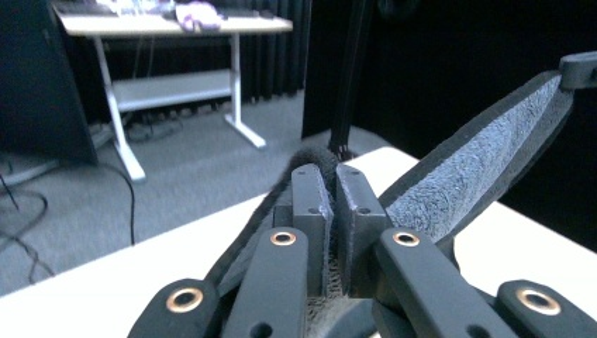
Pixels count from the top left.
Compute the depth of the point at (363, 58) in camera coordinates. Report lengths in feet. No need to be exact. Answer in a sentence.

Seen from the camera, the point at (363, 58) lies at a depth of 5 feet.

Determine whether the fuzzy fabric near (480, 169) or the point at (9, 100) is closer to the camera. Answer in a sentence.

From the camera's viewpoint, the closer of the fuzzy fabric near (480, 169) and the point at (9, 100) is the fuzzy fabric near (480, 169).

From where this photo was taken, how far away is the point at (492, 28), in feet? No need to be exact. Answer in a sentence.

The distance between the lens and the point at (492, 28) is 3 feet.

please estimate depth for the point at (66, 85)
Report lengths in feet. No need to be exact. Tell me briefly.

The depth at the point at (66, 85) is 4 feet.

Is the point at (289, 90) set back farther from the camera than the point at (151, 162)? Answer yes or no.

Yes.

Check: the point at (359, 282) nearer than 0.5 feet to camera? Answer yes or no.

Yes.

